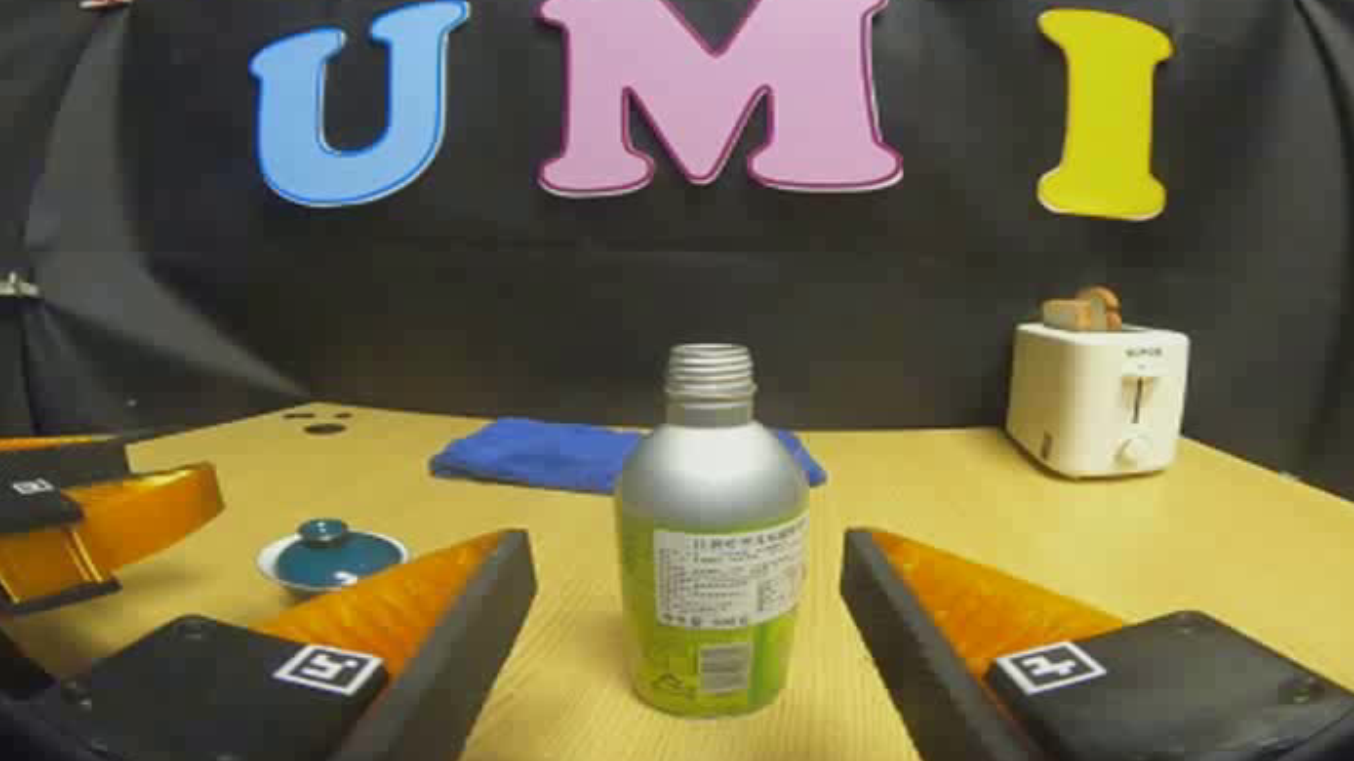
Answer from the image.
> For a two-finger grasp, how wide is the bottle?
6.4 centimeters.
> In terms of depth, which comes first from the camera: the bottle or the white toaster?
The bottle.
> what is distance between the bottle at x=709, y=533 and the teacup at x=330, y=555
20.7 centimeters.
